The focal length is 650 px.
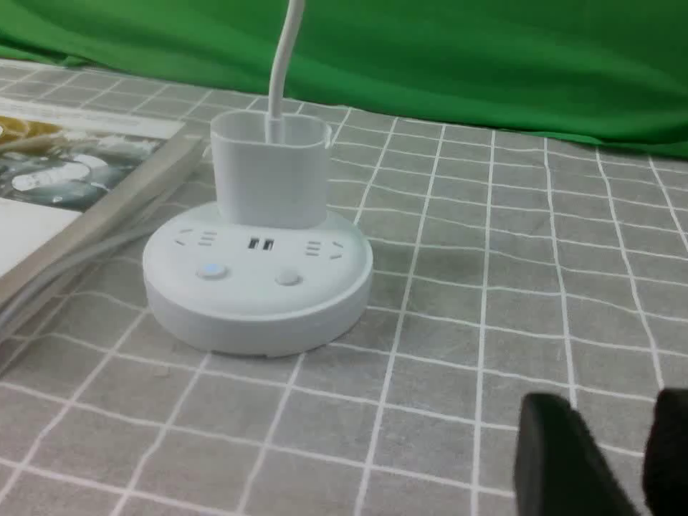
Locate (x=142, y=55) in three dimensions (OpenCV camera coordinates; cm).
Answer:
(-21.3, -21.5, 70.1)

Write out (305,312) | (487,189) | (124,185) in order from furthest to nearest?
(487,189) → (124,185) → (305,312)

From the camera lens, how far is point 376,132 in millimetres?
630

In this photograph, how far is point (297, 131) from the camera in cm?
40.0

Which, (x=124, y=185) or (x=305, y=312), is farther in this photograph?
(x=124, y=185)

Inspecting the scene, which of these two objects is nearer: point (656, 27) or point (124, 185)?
point (124, 185)

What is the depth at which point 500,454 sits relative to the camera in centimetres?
30.6

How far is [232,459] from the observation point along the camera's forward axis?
0.293m

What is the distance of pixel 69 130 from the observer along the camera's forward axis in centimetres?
48.7

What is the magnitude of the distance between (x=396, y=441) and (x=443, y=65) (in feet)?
1.495

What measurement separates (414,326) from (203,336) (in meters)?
0.121

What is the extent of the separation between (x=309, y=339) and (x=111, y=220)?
0.533 ft

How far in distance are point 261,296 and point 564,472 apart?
26.8 cm

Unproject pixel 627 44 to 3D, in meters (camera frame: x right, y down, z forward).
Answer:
(0.270, -0.203, 0.617)

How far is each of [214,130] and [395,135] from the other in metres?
0.271

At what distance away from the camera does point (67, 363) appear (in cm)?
33.5

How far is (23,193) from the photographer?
0.407m

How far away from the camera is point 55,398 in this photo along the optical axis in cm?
31.5

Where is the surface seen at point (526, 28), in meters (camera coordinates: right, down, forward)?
(0.176, -0.221, 0.625)

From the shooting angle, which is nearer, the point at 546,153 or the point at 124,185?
the point at 124,185

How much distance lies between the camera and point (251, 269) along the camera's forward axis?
1.202 ft

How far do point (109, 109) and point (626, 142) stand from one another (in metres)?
0.500

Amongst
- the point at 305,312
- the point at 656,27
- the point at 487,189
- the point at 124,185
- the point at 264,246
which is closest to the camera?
the point at 305,312
